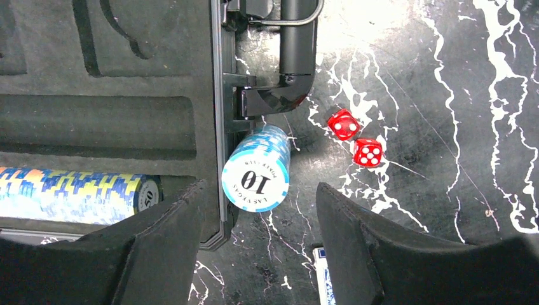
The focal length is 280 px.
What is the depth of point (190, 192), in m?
0.121
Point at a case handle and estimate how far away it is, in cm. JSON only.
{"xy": [297, 44], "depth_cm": 17.9}
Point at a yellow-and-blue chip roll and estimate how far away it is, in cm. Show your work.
Location: (76, 194)
Edge pixels: (79, 222), (82, 172)
Size in pixels = √((82 − 79)² + (222 − 172)²) = 50 px
Actual size ≈ 3.4 cm
Distance = focal length × actual size ÷ size in pixels = 280 × 3.4 ÷ 50 = 19.0 cm
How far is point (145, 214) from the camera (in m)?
0.094
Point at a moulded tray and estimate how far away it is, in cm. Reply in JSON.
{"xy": [127, 76], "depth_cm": 16.6}
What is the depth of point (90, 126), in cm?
20.1
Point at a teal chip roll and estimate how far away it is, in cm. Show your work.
Location: (256, 181)
Edge pixels: (223, 168), (288, 168)
Size in pixels = 288 − 223 = 65 px
Actual size ≈ 3.8 cm
Distance = focal length × actual size ÷ size in pixels = 280 × 3.8 ÷ 65 = 16.4 cm
